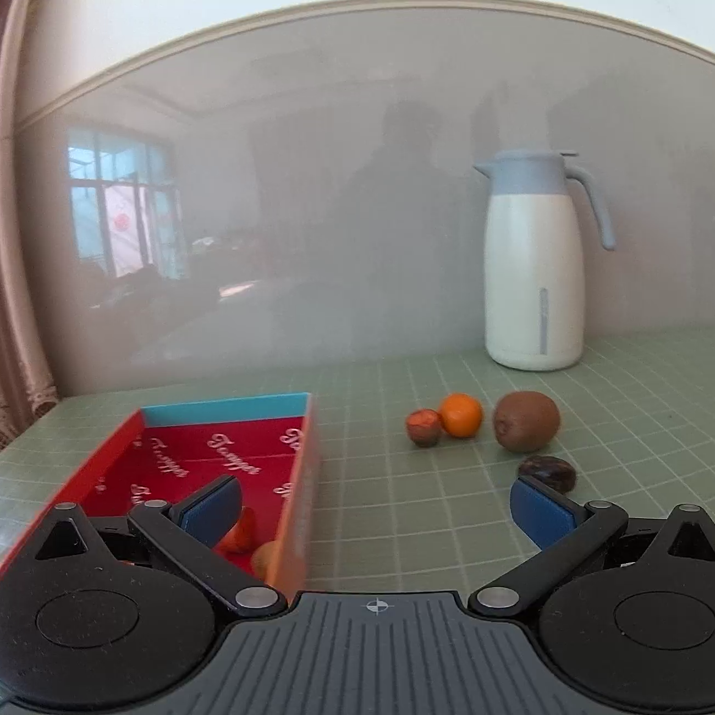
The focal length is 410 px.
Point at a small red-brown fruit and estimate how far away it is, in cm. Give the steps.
Location: (423, 428)
Opposite edges: (418, 409), (429, 446)
Apparent size = √((429 - 418)² + (446 - 409)²) = 39 px
Actual size ≈ 3.3 cm
Distance = focal length · actual size / apparent size = 410 · 3.3 / 39 = 34.7 cm
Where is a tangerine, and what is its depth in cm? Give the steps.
Location: (461, 414)
Opposite edges: (460, 393), (460, 438)
Apparent size = 438 - 393 = 45 px
Actual size ≈ 3.9 cm
Distance = focal length · actual size / apparent size = 410 · 3.9 / 45 = 35.5 cm
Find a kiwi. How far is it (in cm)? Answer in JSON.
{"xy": [526, 421], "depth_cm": 30.2}
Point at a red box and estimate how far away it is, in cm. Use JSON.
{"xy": [169, 468], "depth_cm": 34.1}
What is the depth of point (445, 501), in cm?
27.9
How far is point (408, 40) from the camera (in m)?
0.435
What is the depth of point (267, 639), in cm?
5.0
